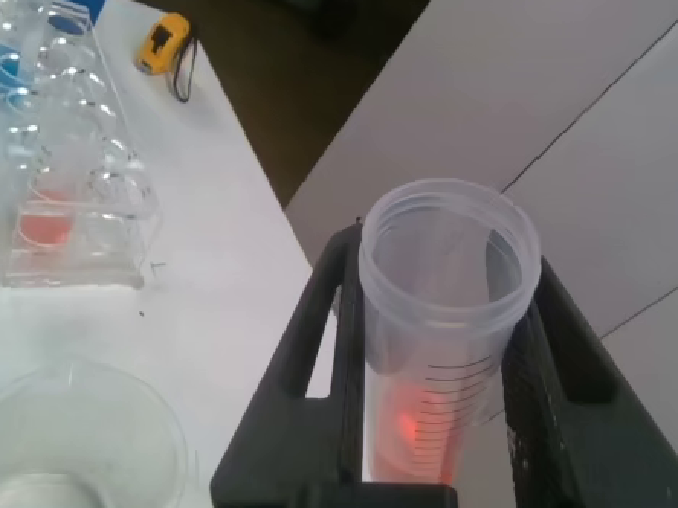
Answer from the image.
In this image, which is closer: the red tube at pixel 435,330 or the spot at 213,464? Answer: Of the red tube at pixel 435,330 and the spot at 213,464, the shallower in depth is the red tube at pixel 435,330.
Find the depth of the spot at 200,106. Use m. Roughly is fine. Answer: In camera coordinates, the spot at 200,106 has a depth of 0.58 meters.
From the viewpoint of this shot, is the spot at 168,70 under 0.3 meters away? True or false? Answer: False.
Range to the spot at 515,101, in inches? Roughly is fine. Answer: From the lens, the spot at 515,101 is about 41 inches away.
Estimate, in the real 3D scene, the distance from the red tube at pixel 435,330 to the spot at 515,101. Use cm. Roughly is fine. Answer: The red tube at pixel 435,330 and the spot at 515,101 sit about 106 centimeters from each other.
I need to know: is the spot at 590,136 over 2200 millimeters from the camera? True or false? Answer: False.
